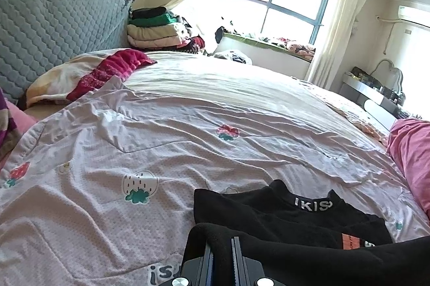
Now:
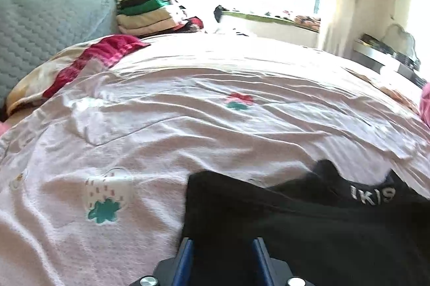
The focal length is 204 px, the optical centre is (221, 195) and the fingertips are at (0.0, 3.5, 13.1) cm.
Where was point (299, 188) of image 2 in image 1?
[259, 195]
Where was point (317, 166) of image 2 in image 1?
[272, 183]
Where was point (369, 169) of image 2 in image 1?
[316, 189]
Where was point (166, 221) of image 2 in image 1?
[180, 205]
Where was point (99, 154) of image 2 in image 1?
[129, 159]
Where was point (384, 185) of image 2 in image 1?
[323, 199]
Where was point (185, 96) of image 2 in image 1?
[189, 124]
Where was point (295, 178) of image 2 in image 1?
[257, 189]
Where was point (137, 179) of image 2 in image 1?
[161, 179]
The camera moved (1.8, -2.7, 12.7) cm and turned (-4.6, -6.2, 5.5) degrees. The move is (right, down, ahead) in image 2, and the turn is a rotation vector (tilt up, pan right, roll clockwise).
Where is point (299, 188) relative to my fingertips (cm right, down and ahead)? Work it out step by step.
In image 1: (259, 195)
Lens distortion: too large to triangulate
Estimated depth ≈ 18.4 cm
Right of the camera ≈ 7.5 cm
Down from the camera ≈ -0.7 cm
From the fingertips = (right, down, depth) − fingertips = (7.5, -0.7, 18.4) − (0.0, 3.5, 13.1) = (7.5, -4.2, 5.3) cm
Between the fingers? no
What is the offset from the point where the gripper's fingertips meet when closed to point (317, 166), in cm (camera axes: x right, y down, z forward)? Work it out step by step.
In image 1: (272, 183)
Lens distortion: too large to triangulate
Estimated depth ≈ 19.9 cm
Right of the camera ≈ 10.3 cm
Down from the camera ≈ -3.1 cm
From the fingertips = (right, down, depth) − fingertips = (10.3, -3.1, 19.9) − (0.0, 3.5, 13.1) = (10.3, -6.6, 6.8) cm
Between the fingers? no
